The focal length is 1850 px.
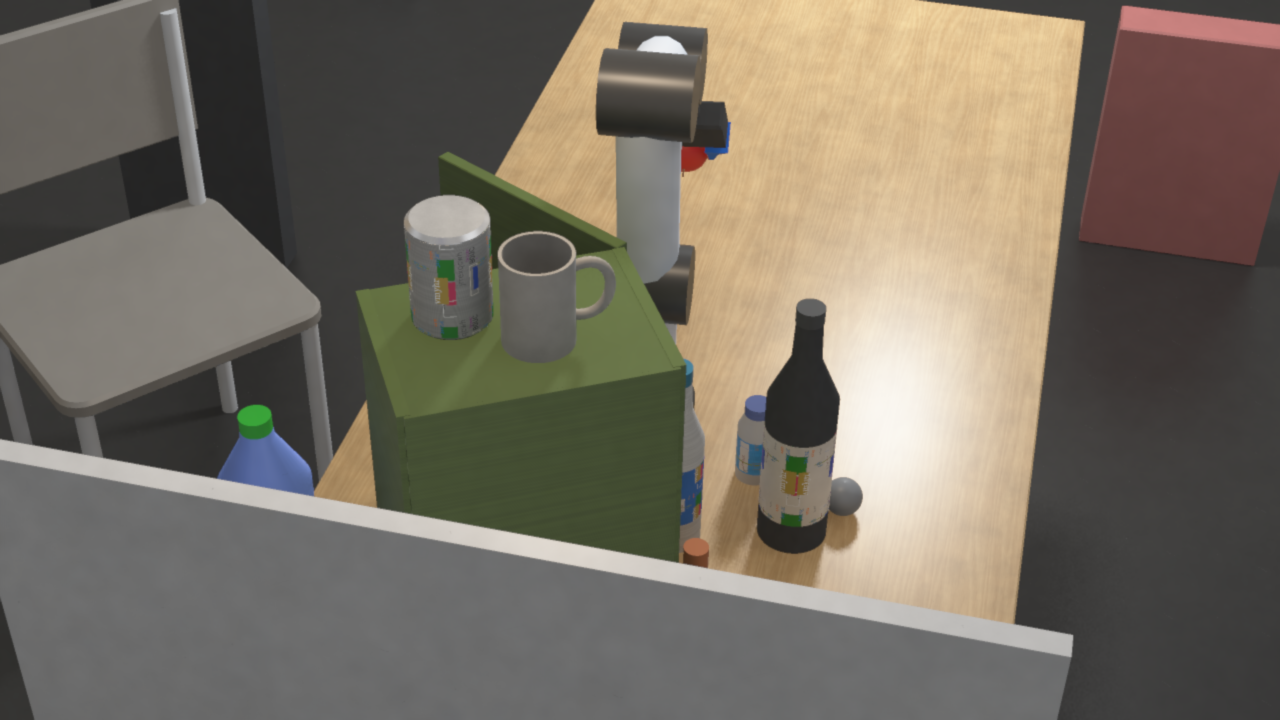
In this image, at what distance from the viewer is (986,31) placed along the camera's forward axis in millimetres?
2925

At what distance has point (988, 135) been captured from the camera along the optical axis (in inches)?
105.36

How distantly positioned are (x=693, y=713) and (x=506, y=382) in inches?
15.60

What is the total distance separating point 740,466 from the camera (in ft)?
6.784

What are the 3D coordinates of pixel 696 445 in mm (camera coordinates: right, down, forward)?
(58, 88, 1907)

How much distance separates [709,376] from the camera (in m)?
2.228

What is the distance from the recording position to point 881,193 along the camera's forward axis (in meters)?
2.551

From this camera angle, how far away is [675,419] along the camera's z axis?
165.4 cm

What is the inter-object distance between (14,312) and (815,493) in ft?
5.015

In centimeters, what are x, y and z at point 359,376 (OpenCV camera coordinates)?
(-53.4, 3.1, 352.9)

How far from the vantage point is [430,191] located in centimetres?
403.9

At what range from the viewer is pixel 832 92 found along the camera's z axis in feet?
9.077

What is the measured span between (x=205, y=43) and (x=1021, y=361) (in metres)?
1.886

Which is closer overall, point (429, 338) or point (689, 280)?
point (429, 338)

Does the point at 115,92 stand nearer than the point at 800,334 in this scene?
No

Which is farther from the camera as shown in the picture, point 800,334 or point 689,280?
point 689,280

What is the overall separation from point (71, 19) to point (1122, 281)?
213.1cm
